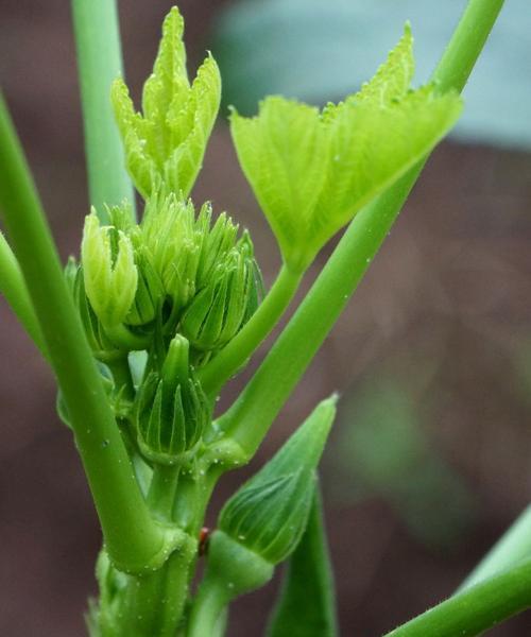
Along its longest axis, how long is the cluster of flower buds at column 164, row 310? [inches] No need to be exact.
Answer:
Approx. 2 inches
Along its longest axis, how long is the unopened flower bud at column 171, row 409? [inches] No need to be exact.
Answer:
Approx. 1 inch
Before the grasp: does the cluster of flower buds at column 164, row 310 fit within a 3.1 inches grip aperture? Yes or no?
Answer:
Yes
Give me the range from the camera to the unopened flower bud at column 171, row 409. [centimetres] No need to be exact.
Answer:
Approx. 31 centimetres
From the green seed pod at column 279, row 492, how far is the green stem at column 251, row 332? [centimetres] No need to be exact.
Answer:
Approx. 4 centimetres
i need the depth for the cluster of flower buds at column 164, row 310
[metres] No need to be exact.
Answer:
Approx. 0.32 metres
